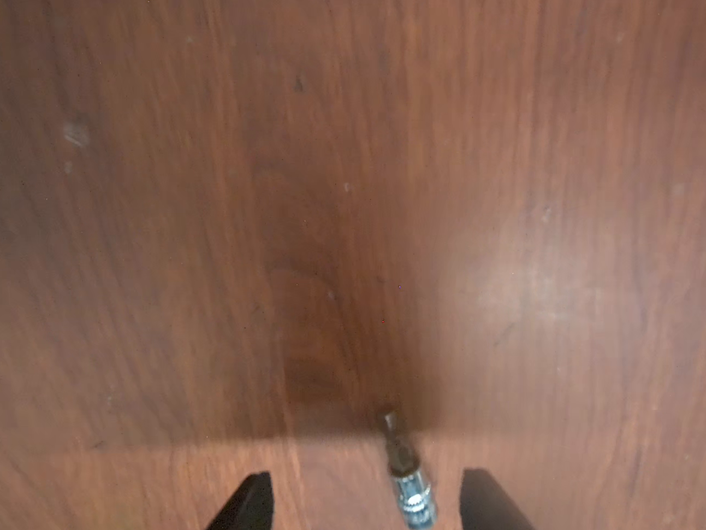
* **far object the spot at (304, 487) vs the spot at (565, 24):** spot at (304, 487)
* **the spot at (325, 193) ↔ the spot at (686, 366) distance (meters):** 0.114
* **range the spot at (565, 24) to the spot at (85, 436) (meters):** 0.164
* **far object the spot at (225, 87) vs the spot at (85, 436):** spot at (85, 436)
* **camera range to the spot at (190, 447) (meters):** 0.115
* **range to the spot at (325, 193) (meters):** 0.090
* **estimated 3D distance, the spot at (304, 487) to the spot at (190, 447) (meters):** 0.038
